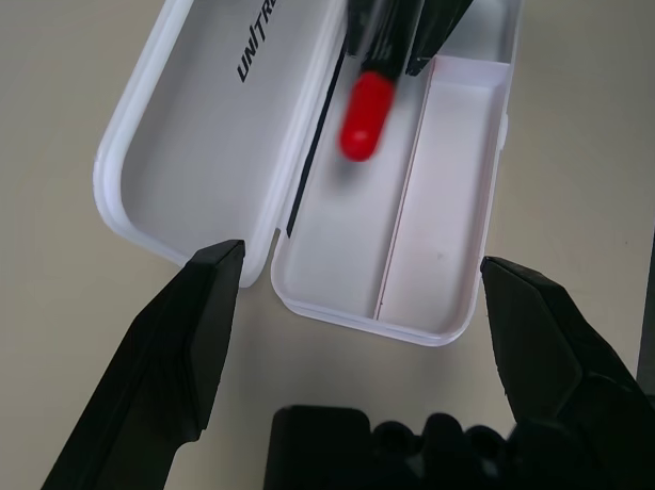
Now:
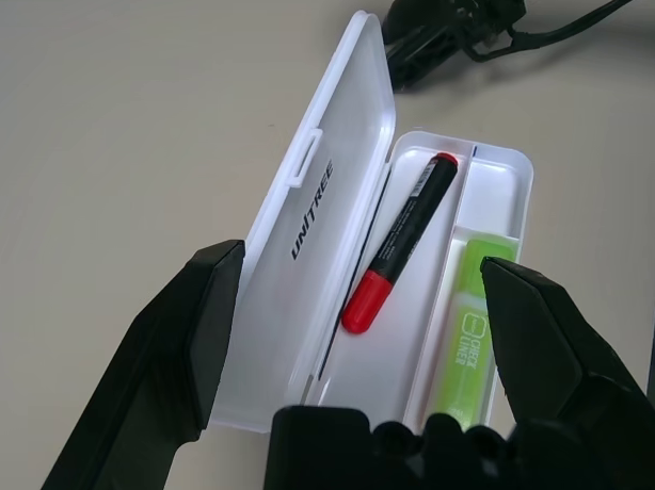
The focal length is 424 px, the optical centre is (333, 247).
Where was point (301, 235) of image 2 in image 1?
[248, 52]
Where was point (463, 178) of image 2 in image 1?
hidden
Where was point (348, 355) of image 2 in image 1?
[319, 210]
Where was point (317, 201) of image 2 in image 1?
[266, 15]
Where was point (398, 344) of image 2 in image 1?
[376, 194]
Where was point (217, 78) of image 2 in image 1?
out of view
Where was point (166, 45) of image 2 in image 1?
out of view
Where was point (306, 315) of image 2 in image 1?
[266, 161]
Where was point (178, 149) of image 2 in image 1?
[109, 9]
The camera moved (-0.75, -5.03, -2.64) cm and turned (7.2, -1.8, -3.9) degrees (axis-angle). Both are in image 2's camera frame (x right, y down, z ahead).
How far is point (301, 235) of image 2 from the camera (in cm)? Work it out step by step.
Match in image 1: (248, 52)
Lens distortion: small
With the camera's turn undone = (248, 52) rotated by (-7.2, 1.8, 3.9) degrees = (276, 110)
Shift in y = 110 - 235 = -125 px
Pixels from centre = 110 - 247 = -137 px
Depth = (focal length * move down - pixels from centre * move ahead) / shift = (424 * (-5.03) - (-137) * (-2.64)) / (-125) = (-2132.72 - 361.68) / (-125) = -2494.4 / (-125) = 20.0 cm
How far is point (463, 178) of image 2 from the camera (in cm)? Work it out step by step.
Match in image 1: hidden, so can't triangulate
Estimated depth: about 26.4 cm
